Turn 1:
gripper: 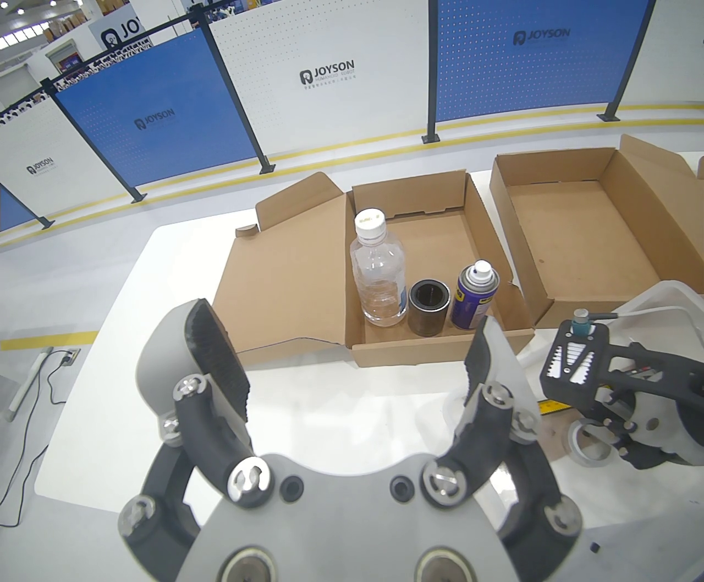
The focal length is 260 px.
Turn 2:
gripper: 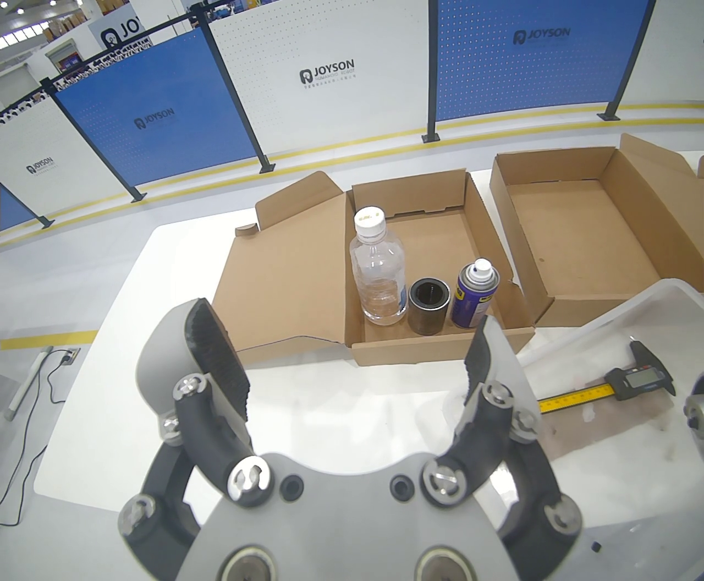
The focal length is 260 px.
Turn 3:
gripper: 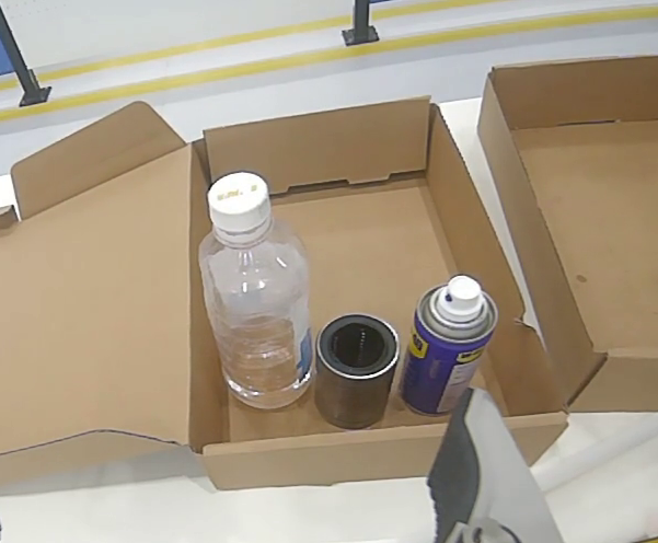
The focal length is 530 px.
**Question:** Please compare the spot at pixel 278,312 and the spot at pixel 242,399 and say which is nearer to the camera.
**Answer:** Of the spot at pixel 278,312 and the spot at pixel 242,399, the lower depth value goes to the spot at pixel 278,312.

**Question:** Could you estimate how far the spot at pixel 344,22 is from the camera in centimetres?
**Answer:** From the lens, the spot at pixel 344,22 is about 249.6 cm away.

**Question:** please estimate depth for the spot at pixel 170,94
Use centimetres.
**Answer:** The distance between the camera and the spot at pixel 170,94 comes out to 225.5 cm.

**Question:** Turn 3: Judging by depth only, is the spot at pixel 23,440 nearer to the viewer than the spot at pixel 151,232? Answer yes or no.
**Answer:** Yes

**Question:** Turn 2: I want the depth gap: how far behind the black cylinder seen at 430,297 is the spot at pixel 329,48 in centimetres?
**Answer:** The spot at pixel 329,48 is more remote from the camera than the black cylinder seen at 430,297 by 139.7 cm.

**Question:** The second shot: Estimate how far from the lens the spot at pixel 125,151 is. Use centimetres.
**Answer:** The distance from the camera to the spot at pixel 125,151 is 232.0 cm.

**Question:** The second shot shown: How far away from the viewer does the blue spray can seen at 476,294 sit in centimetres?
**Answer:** The blue spray can seen at 476,294 lies at roughly 29.5 cm from the camera.

